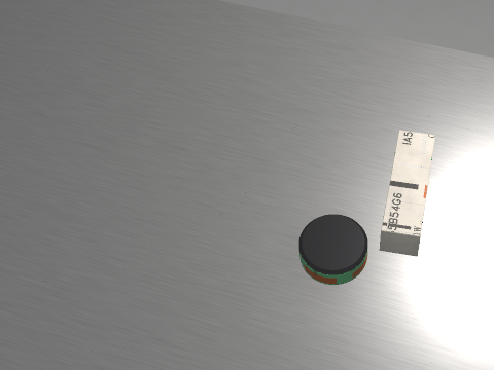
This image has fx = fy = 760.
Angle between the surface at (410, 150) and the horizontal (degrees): 0
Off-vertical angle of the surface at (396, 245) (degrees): 0
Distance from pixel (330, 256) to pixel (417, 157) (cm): 17
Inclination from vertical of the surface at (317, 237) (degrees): 90
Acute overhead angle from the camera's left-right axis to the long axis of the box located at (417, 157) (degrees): 76
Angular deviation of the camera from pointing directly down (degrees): 34
